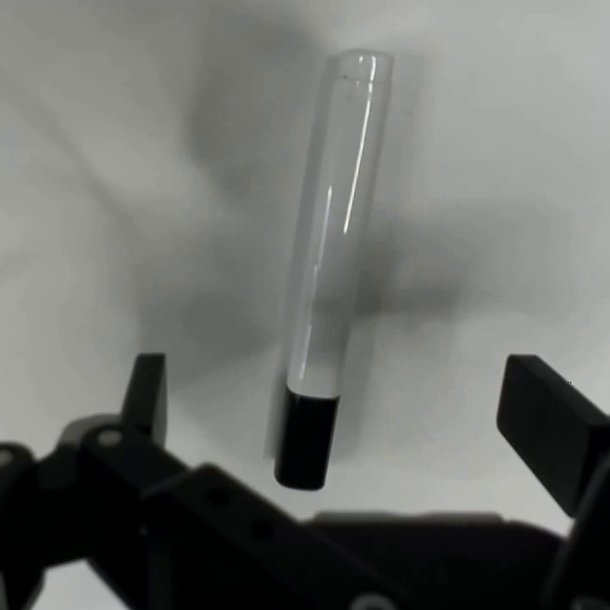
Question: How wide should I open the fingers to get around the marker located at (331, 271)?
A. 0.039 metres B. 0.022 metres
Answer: B

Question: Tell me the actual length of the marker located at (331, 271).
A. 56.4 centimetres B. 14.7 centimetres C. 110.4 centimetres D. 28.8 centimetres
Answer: B

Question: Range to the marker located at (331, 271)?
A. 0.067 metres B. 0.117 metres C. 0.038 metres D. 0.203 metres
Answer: D

